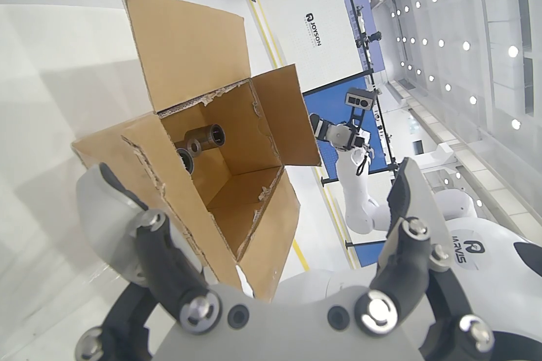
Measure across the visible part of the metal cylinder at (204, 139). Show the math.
True size ≈ 8.4 cm
Edges: (186, 145), (223, 133)
Size in pixels = √((223 - 186)² + (145 - 133)²) = 39 px
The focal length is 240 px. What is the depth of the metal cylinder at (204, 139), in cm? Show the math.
Depth = focal length × true size / size in pixels = 240 × 8.4 / 39 = 51.7 cm
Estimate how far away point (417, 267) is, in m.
0.071
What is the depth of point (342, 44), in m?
2.847
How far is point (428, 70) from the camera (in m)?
7.040
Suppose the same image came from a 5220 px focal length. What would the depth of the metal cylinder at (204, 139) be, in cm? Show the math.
Depth = focal length × true size / size in pixels = 5220 × 8.4 / 39 = 1124.3 cm
